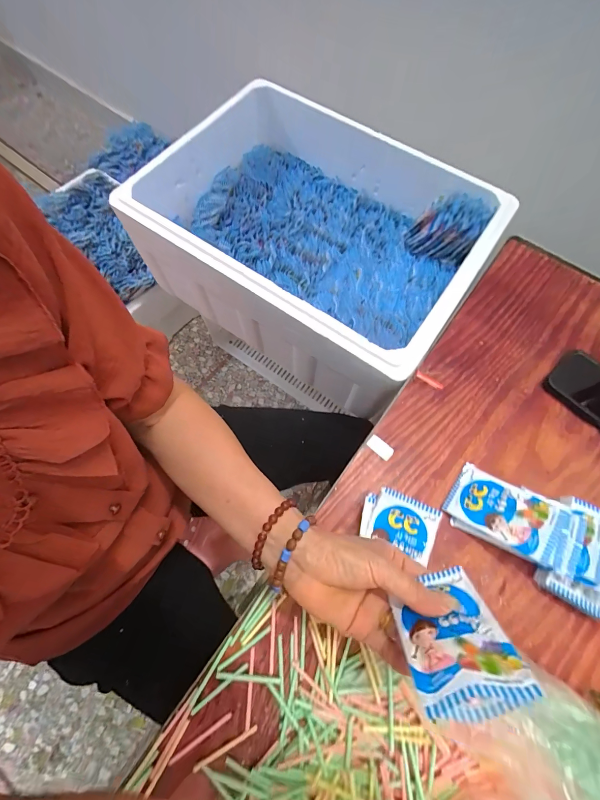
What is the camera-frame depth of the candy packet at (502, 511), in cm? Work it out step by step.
Edges: (448, 494), (580, 552)
True span across the view: about 15.8 cm
Apparent span = sqrt((580 - 448)^2 + (552 - 494)^2) = 144 px
Focal length: about 320 px
Distance from the camera = focal length * true span / apparent span = 320 * 15.8 / 144 = 35.1 cm
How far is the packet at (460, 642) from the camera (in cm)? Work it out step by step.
Edges: (420, 575), (492, 719)
True span across the view: about 11.1 cm
Apparent span = sqrt((492 - 420)^2 + (719 - 575)^2) = 161 px
Distance from the camera = focal length * true span / apparent span = 320 * 11.1 / 161 = 22.1 cm
